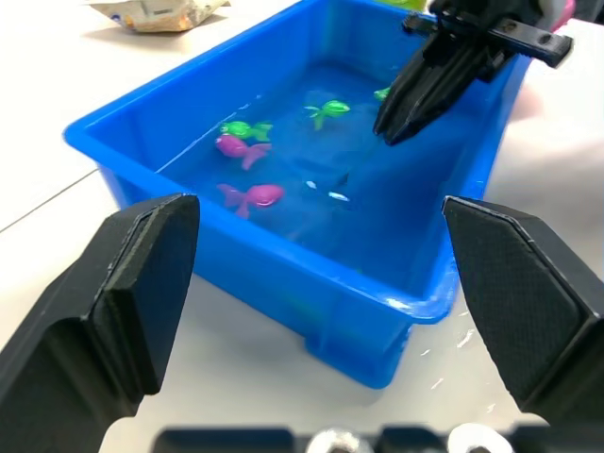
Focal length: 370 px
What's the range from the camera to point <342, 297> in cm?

14.8 cm.

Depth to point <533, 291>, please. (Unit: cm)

6.4 cm.

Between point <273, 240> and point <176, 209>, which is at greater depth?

Point <273, 240>.

